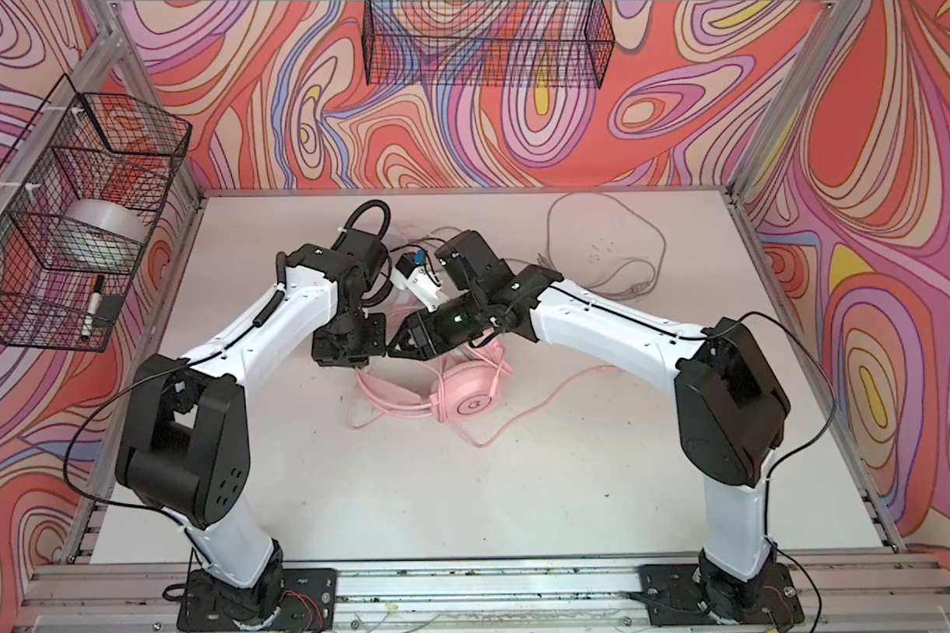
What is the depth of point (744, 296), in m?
1.075
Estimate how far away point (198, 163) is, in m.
1.214
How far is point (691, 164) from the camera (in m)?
1.262
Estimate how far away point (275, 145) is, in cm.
118.1
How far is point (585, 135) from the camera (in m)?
1.192
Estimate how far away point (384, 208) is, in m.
0.816
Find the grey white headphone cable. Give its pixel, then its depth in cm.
(664, 253), 114.1 cm
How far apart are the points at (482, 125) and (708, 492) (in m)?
0.791
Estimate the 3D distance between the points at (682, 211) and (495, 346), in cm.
62.8
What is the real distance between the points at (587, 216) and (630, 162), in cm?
16.4
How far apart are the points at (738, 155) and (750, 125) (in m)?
0.075
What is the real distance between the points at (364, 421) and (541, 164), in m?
0.665
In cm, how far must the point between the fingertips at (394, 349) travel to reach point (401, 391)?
6.6
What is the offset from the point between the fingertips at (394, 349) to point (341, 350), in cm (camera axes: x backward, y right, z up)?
6.7, -6.6, 1.1
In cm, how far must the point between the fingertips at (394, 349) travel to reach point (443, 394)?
10.5
